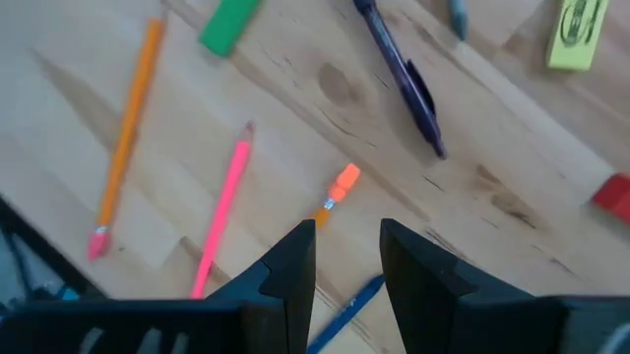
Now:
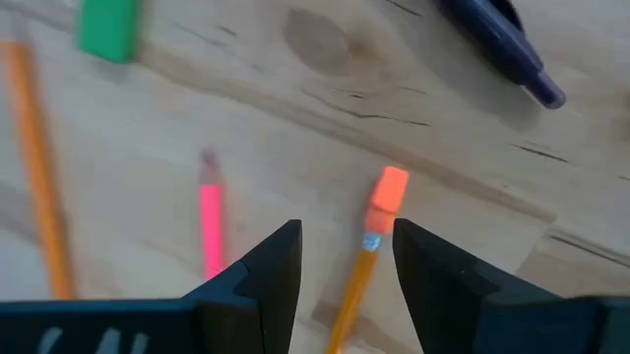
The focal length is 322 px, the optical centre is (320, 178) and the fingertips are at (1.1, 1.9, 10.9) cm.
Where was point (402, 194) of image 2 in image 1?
[354, 182]
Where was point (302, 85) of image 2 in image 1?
[318, 104]
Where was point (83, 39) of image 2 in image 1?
[203, 36]
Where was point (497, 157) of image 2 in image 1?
[409, 178]
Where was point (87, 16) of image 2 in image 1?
[213, 25]
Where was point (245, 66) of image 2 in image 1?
[290, 82]
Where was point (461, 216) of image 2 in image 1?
[381, 205]
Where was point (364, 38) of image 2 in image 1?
[359, 91]
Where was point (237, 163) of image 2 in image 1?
[265, 135]
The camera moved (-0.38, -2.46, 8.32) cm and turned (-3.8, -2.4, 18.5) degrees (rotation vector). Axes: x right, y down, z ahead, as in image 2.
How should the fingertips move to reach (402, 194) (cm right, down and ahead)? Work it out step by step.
Match in image 1: (354, 182)
Lens distortion: small
Without the rotation = (354, 182) rotated by (3.8, 2.4, -18.5) degrees = (364, 148)
Disparity in y = 148 - 194 = -46 px
Pixels from centre = 148 - 178 = -30 px
Depth = (focal length * move down - pixels from centre * move ahead) / disparity = (322 * (-2.46) - (-30) * 8.32) / (-46) = (-792.12 - (-249.6)) / (-46) = -542.52 / (-46) = 11.8 cm
Right of the camera = (x - centre x) * depth / focal length = (402 - 320) * 11.8 / 322 = 3.0 cm
Down from the camera = (y - centre y) * depth / focal length = (194 - 178) * 11.8 / 322 = 0.6 cm
From the fingertips = (right, down, depth) - fingertips = (3.0, 0.6, 11.8) - (1.1, 1.9, 10.9) = (1.9, -1.3, 0.9) cm
Would closing now pinch that exact spot? maybe
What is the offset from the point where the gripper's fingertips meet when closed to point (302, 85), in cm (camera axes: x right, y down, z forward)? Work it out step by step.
Match in image 1: (318, 104)
Lens distortion: small
Without the rotation = (318, 104) rotated by (3.8, 2.4, -18.5) degrees = (304, 84)
Disparity in x = 304 - 302 = 2 px, too small to triangulate
Estimated depth: about 11.7 cm
Right of the camera = (x - centre x) * depth / focal length = (302 - 320) * 11.7 / 322 = -0.7 cm
Down from the camera = (y - centre y) * depth / focal length = (85 - 178) * 11.7 / 322 = -3.4 cm
From the fingertips = (right, down, depth) - fingertips = (-0.7, -3.4, 11.7) - (1.1, 1.9, 10.9) = (-1.8, -5.3, 0.8) cm
Would closing now pinch that exact spot? no
